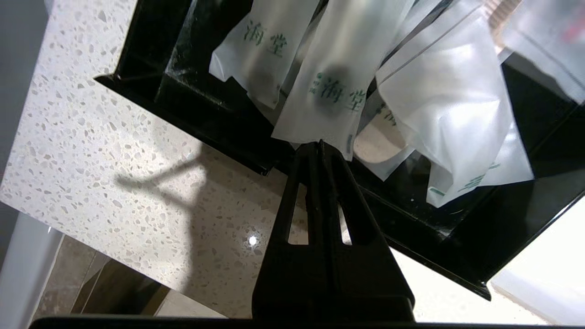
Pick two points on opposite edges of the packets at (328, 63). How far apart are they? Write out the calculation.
Actual span ≈ 3.1 cm
Endpoints: (305, 54), (371, 80)
Span in pixels = √((371 - 305)² + (80 - 54)²) = 71 px
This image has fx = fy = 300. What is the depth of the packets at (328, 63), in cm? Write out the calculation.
Depth = focal length × actual span / span in pixels = 300 × 3.1 / 71 = 13.1 cm
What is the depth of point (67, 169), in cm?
19.6
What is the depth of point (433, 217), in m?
0.179
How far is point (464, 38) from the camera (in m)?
0.127
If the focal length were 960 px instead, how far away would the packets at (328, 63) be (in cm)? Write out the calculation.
Depth = focal length × actual span / span in pixels = 960 × 3.1 / 71 = 41.9 cm
